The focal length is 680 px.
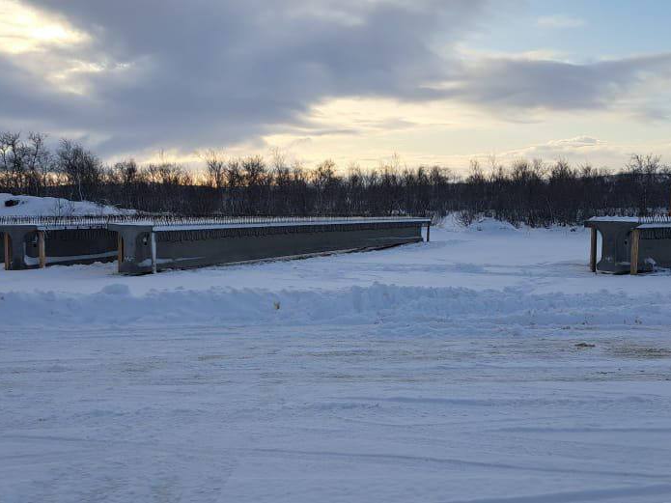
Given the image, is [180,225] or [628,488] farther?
[180,225]

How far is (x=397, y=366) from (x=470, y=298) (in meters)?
5.00

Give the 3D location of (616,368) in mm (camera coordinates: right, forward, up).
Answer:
(3401, 8381, -1417)

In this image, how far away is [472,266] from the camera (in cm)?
2215

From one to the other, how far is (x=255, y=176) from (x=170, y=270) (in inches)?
2082

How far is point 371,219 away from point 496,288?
761 inches

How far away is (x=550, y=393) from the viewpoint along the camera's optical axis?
23.6 feet

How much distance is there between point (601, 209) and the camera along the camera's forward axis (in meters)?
62.7

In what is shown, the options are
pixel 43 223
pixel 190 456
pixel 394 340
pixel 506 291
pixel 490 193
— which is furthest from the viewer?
pixel 490 193

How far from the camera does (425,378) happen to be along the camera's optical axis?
25.7ft

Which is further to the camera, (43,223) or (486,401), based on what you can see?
(43,223)

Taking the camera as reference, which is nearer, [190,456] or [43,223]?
[190,456]

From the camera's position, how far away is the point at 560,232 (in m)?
48.3

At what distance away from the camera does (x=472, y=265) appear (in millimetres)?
23004

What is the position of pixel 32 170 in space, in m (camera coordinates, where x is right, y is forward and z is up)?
(-33.92, 74.61, 9.07)

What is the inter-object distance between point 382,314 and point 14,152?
73.0 m

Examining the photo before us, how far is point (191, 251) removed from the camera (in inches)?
876

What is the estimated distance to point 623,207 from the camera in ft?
208

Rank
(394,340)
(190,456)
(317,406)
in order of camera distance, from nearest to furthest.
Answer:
1. (190,456)
2. (317,406)
3. (394,340)

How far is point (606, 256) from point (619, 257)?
35 cm

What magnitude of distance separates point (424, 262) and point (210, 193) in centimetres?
4617

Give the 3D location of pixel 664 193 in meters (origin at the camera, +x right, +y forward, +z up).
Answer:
(31.16, 65.71, 5.49)

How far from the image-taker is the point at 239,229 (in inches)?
965
